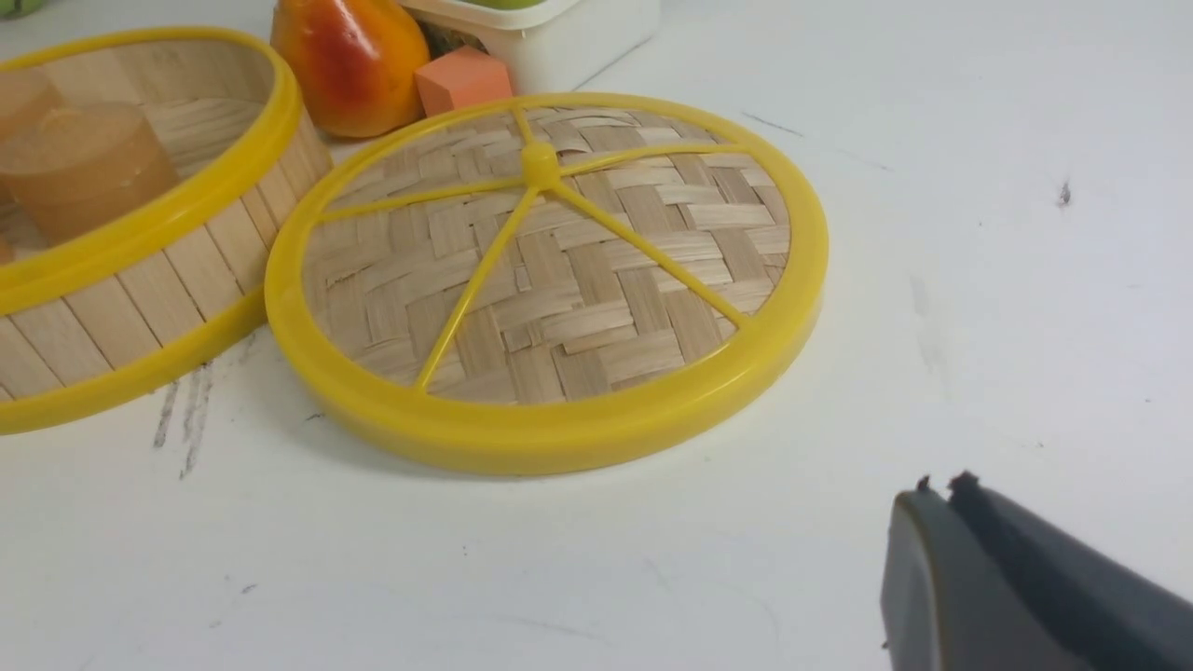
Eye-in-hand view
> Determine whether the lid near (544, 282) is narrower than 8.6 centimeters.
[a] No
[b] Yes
a
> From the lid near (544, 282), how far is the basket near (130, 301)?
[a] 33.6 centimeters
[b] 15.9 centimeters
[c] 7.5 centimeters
b
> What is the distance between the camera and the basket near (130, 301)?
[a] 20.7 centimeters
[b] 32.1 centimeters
b
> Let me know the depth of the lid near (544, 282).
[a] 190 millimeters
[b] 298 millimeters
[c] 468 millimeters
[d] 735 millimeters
b
